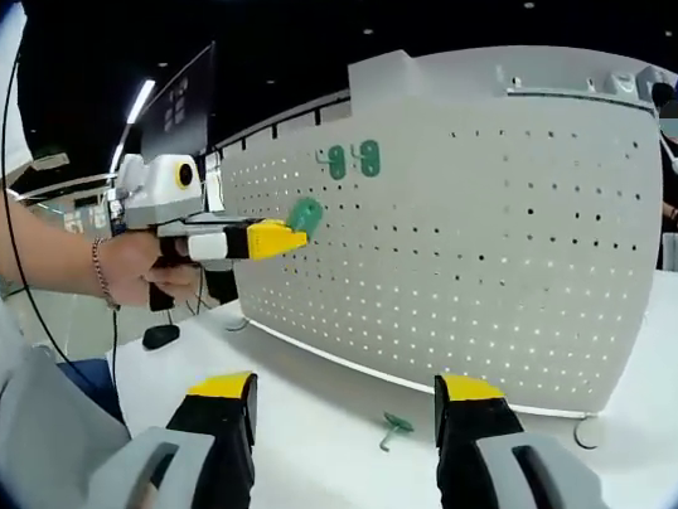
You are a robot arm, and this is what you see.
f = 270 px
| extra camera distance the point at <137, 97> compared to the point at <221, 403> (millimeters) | 2042 |
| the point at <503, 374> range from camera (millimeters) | 260 |
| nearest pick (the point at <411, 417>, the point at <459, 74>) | point at <411, 417> |
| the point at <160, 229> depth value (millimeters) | 190 |
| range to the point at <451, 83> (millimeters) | 2171 |
